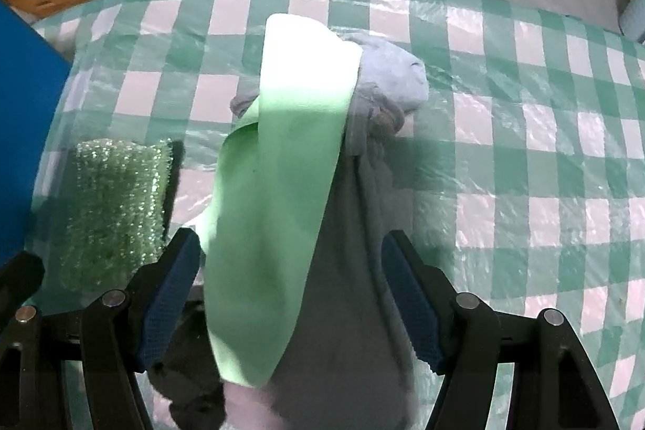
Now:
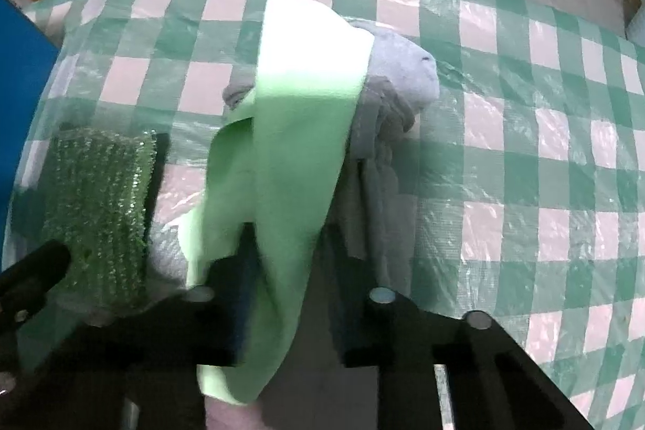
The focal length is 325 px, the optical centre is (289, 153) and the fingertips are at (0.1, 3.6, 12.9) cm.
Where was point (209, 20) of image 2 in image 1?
[215, 34]
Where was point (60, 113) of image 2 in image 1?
[77, 125]
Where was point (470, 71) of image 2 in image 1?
[459, 73]
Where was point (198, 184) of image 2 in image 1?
[211, 186]
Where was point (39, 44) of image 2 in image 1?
[52, 60]
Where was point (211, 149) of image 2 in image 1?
[220, 155]
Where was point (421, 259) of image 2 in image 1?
[418, 246]
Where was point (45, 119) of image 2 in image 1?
[62, 131]
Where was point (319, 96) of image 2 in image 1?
[319, 105]
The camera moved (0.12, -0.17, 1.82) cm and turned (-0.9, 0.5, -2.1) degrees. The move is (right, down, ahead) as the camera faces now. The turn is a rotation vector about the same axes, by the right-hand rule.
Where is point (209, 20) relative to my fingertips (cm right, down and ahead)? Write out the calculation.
In image 1: (215, 34)
Lens distortion: too large to triangulate
Estimated depth ≈ 20.7 cm
Right of the camera ≈ -5.6 cm
Down from the camera ≈ -9.2 cm
From the fingertips = (right, down, depth) − fingertips = (-5.6, -9.2, 20.7) − (0.1, 3.6, 12.9) = (-5.7, -12.8, 7.8) cm
Would the fingertips close on that exact spot? no
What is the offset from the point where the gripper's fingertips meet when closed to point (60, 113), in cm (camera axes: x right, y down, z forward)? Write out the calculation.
In image 1: (77, 125)
Lens distortion: too large to triangulate
Estimated depth ≈ 18.5 cm
Right of the camera ≈ -16.1 cm
Down from the camera ≈ -2.8 cm
From the fingertips = (right, down, depth) − fingertips = (-16.1, -2.8, 18.5) − (0.1, 3.6, 12.9) = (-16.2, -6.4, 5.6) cm
Would the fingertips close on that exact spot? no
